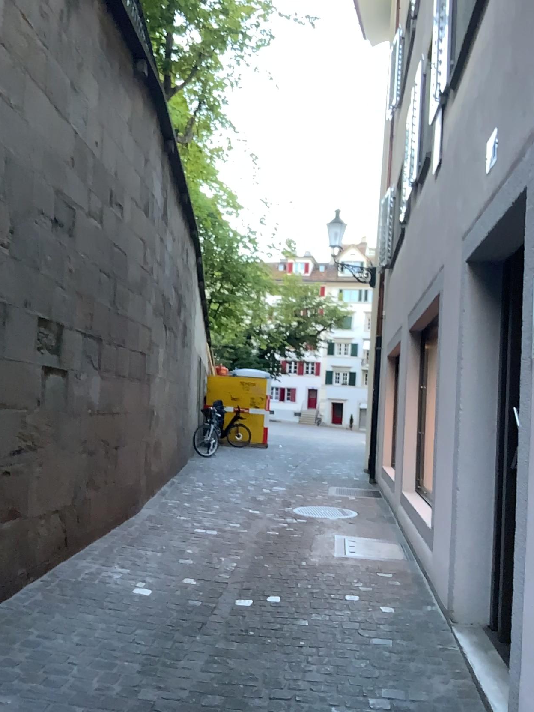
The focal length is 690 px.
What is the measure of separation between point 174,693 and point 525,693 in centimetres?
143

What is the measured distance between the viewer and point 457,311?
13.7 ft

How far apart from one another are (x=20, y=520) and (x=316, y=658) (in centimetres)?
188

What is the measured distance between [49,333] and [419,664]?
2939mm

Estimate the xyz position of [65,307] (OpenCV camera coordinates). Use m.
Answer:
(-1.42, -0.34, 4.79)

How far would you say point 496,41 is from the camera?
10.8 ft

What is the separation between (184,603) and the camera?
4.07 metres

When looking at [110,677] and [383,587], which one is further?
[383,587]

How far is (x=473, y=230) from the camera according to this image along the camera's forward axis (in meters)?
3.57

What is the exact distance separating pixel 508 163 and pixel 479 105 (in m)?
0.99

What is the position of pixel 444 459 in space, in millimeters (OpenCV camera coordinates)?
(1131, 655, 4419)

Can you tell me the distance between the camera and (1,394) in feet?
12.3

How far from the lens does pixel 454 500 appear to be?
4.09 m

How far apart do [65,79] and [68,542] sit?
10.6ft

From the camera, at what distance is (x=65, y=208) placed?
4.68 m

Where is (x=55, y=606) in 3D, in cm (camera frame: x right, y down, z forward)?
(-116, 138, 378)

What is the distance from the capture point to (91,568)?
4.61 metres

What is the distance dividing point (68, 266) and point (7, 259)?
102 cm

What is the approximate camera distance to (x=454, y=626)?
3833 millimetres
